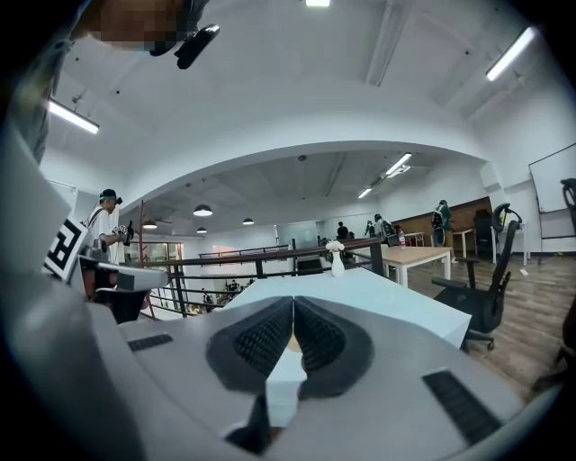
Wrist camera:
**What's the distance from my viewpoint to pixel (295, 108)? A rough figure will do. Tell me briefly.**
Pixel (295, 108) sits about 1.5 meters away.

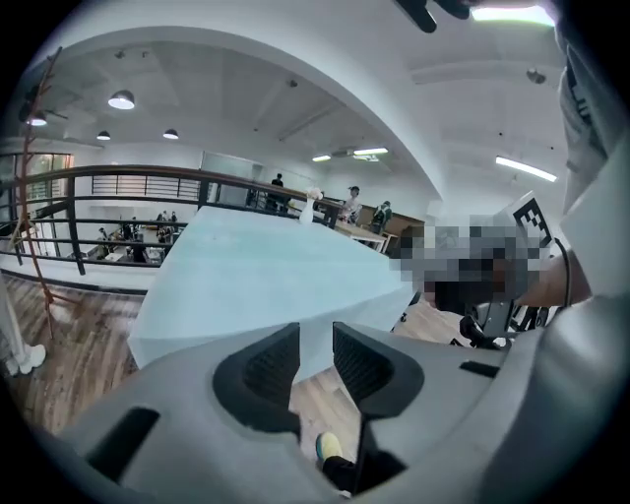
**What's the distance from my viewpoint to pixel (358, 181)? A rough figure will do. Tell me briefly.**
Pixel (358, 181) sits about 5.6 meters away.

